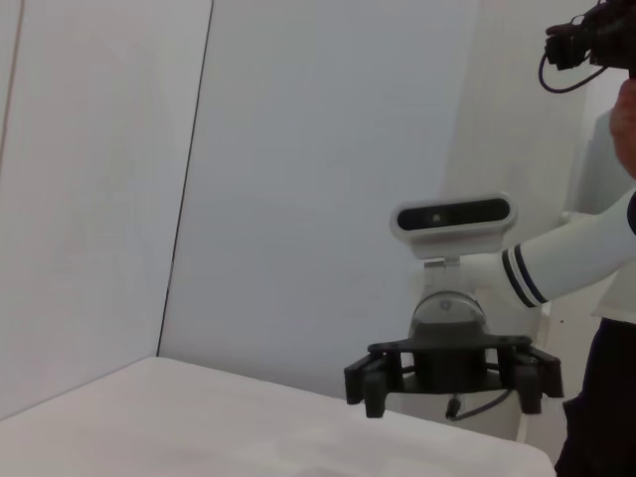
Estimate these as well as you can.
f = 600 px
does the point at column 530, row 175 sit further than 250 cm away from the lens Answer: Nope.
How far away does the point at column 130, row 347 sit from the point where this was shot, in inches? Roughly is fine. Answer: 34 in.
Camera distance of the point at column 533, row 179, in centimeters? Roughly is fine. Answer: 152 cm.
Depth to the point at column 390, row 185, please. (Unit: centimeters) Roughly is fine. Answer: 91 cm.
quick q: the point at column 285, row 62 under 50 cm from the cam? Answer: Nope.
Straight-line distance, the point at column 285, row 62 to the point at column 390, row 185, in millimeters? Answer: 249 mm.
